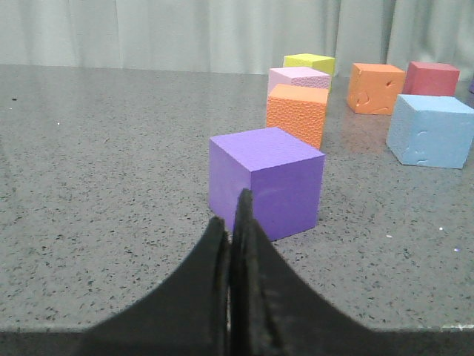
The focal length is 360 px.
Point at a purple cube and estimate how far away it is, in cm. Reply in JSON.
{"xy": [266, 181], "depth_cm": 22.8}
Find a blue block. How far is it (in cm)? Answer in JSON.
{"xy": [430, 130], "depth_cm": 35.9}
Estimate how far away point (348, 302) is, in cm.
20.7
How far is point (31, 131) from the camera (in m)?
0.422
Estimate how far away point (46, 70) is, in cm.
71.0
